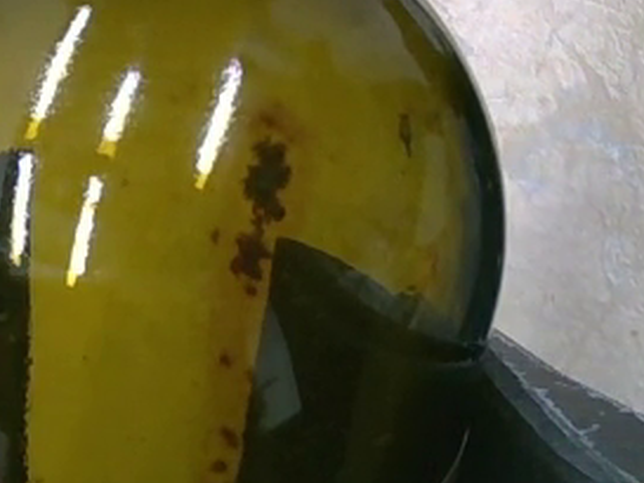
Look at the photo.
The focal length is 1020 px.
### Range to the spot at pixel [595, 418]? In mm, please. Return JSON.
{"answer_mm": 102}

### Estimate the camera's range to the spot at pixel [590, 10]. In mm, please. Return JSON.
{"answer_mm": 323}

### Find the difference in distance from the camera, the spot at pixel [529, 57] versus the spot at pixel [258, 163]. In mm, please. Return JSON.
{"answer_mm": 233}

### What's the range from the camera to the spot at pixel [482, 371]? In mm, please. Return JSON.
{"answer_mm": 115}

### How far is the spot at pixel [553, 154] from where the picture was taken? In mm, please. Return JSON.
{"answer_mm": 300}

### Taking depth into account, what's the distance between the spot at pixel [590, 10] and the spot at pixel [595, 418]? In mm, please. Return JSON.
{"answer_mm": 245}

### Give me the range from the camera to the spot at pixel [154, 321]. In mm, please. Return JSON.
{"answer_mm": 80}

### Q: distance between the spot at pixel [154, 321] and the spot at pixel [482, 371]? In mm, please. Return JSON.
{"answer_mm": 47}

